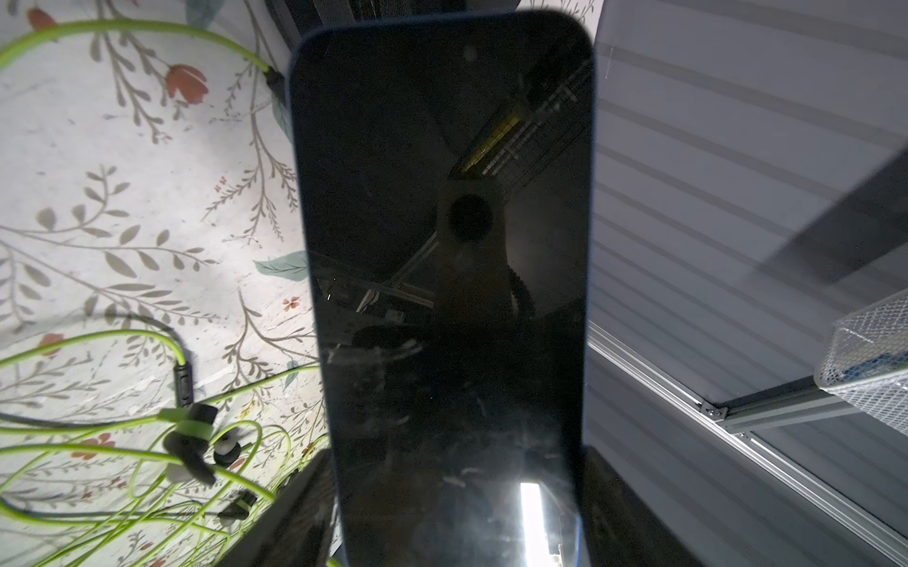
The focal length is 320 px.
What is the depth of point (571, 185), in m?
0.069
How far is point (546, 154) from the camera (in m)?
0.068
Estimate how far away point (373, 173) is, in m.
0.070
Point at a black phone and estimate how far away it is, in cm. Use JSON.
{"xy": [442, 111], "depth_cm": 6.7}
